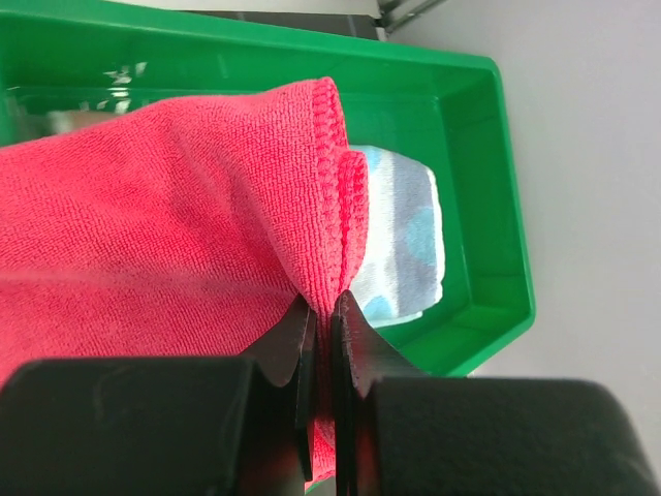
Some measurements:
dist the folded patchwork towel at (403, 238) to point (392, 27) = 22.3 centimetres
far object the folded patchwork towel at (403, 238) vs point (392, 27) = point (392, 27)
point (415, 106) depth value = 37.6 centimetres
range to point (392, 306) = 31.0 centimetres
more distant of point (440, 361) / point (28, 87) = point (440, 361)
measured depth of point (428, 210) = 31.8 centimetres
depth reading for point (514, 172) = 37.2 centimetres
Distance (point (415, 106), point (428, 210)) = 11.7 centimetres
